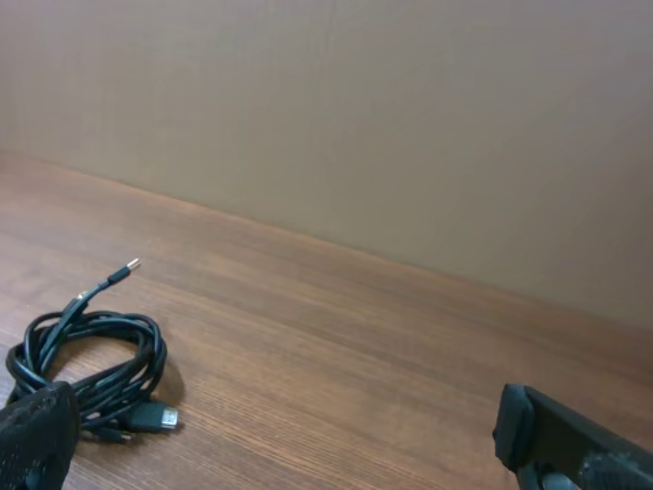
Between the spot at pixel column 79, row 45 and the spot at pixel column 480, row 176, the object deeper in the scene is the spot at pixel column 79, row 45.
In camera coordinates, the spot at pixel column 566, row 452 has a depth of 7.6 cm.
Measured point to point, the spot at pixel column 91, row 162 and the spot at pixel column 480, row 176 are 62.3 cm apart.
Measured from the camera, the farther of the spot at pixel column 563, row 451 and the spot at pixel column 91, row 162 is the spot at pixel column 91, row 162.
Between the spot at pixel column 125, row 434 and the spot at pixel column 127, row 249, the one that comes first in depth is the spot at pixel column 125, row 434.
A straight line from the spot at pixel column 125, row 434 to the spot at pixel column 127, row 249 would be 28.9 cm long.
